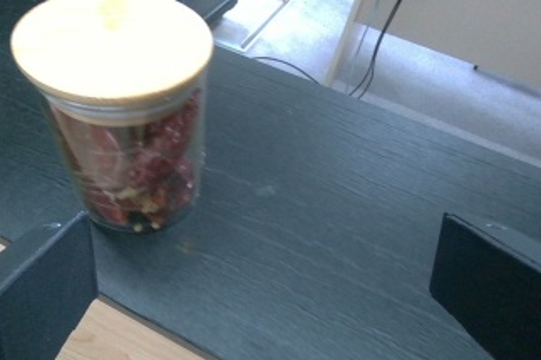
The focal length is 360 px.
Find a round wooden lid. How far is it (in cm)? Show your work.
Pixel: (108, 52)
Edges: (12, 52), (211, 52)
Span in pixels = 211 - 12 = 199 px
Actual span ≈ 6.1 cm
Distance = focal length * actual span / span in pixels = 360 * 6.1 / 199 = 11.0 cm
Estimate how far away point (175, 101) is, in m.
0.11
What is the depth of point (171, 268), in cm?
16.2
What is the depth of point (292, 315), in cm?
15.5
